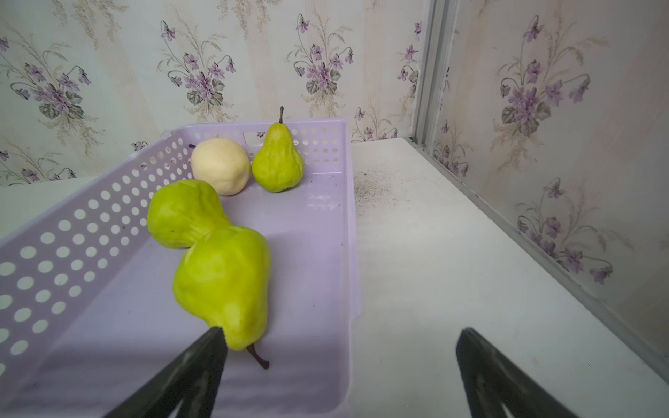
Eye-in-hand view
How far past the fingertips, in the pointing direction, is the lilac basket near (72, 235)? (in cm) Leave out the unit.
10.9
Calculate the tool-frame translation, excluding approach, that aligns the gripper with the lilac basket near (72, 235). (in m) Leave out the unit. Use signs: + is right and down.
-0.234, 0.025
